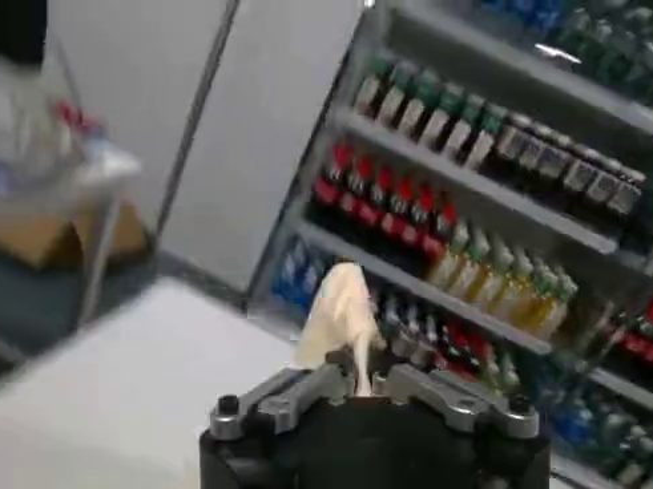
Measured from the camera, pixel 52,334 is 1.590 m away.
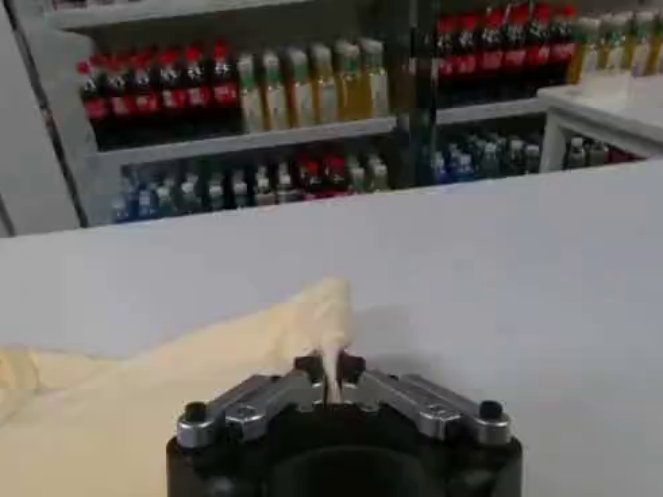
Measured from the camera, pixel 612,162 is 1.422 m away.
